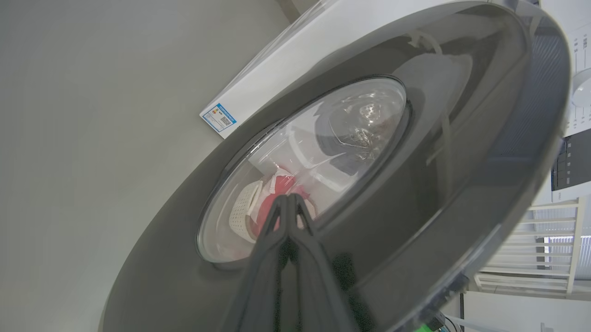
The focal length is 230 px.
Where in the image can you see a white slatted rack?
(550, 244)

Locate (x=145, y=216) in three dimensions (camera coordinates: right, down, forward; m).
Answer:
(-0.343, 0.129, 0.515)

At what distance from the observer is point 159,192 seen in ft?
1.788

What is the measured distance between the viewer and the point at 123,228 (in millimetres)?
479

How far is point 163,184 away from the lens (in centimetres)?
55.6

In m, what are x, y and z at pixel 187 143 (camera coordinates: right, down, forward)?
(-0.283, -0.045, 0.597)

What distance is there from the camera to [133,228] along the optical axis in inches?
19.39

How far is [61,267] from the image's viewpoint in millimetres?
396

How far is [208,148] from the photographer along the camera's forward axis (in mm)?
630

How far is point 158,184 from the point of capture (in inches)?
21.53

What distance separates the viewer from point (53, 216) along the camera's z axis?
0.406 meters
